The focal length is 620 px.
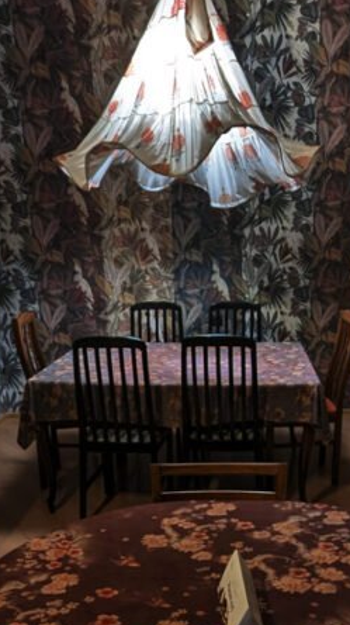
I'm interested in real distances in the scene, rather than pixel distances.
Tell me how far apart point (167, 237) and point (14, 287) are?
1168 mm

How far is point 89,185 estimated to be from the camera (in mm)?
2735

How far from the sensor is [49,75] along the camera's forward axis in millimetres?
4543

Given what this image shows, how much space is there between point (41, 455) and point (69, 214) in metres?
2.03

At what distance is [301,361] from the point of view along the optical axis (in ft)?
10.6

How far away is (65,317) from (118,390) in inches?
75.2

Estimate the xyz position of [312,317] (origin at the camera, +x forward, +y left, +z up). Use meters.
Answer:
(4.55, -1.02, -0.05)

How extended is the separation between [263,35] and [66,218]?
1812mm

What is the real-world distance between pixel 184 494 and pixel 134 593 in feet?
1.80

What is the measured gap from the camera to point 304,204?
448 centimetres

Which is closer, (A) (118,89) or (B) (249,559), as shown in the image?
(B) (249,559)

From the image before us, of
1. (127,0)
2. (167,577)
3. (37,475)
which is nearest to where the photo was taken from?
(167,577)

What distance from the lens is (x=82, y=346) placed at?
278 centimetres

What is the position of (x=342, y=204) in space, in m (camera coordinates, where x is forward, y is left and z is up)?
(4.46, -1.19, 0.74)

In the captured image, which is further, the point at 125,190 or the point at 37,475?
the point at 125,190

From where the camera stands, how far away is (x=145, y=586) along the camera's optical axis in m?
1.15

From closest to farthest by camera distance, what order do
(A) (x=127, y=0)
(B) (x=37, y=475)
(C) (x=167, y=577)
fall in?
(C) (x=167, y=577), (B) (x=37, y=475), (A) (x=127, y=0)

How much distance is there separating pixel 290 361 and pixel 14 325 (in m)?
1.43

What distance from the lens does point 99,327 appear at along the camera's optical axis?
4677mm

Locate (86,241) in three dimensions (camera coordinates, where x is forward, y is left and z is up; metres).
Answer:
(4.63, 0.62, 0.47)

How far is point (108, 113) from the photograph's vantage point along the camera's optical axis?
2707 millimetres

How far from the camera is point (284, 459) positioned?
12.2 feet

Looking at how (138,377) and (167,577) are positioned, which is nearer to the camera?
(167,577)
